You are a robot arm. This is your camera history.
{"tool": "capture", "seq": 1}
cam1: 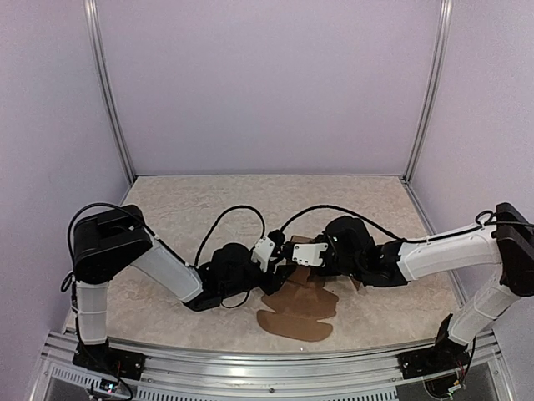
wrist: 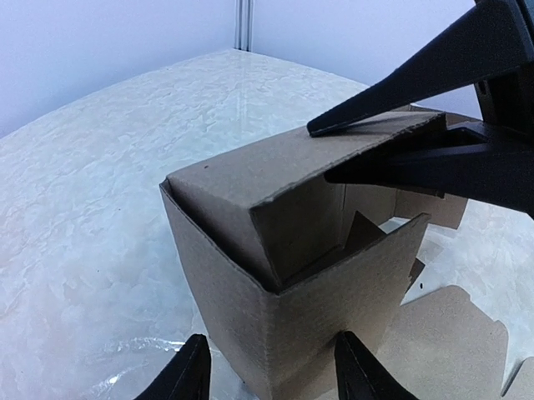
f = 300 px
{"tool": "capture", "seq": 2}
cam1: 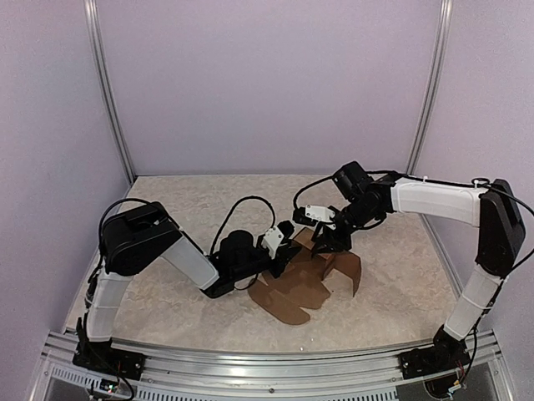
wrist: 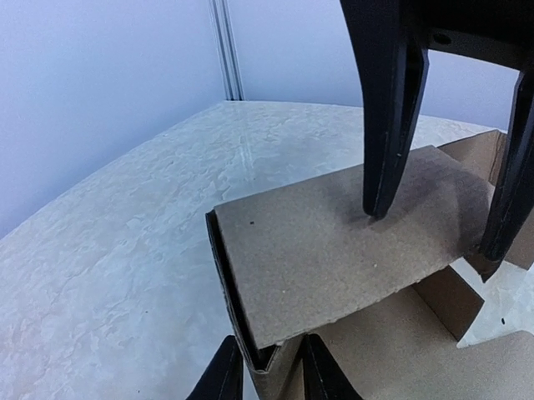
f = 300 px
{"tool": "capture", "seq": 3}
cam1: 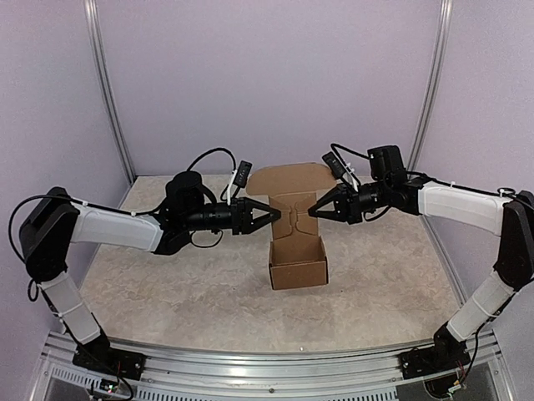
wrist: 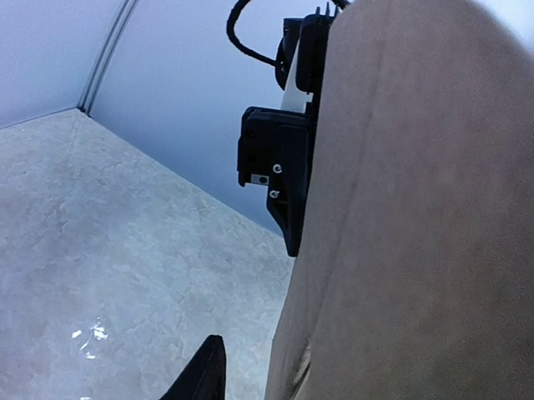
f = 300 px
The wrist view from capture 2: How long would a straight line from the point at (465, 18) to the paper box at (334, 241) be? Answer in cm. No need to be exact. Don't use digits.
nine centimetres
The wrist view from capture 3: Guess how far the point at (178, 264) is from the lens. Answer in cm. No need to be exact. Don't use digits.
forty-two centimetres
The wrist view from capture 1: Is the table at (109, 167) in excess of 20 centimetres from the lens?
yes
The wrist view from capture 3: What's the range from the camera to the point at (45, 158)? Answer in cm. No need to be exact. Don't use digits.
forty-one centimetres
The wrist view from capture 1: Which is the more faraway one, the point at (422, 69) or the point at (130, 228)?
the point at (130, 228)
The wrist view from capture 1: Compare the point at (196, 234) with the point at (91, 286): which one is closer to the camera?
the point at (196, 234)
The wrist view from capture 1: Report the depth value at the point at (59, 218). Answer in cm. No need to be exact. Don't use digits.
twenty-one centimetres
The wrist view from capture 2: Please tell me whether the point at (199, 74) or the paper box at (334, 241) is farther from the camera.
the point at (199, 74)
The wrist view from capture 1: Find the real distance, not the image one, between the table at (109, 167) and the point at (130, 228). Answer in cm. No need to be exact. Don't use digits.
nine centimetres
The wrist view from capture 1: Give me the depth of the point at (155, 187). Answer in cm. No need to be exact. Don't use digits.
twenty-five centimetres
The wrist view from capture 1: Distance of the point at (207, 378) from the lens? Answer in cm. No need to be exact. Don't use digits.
nine centimetres
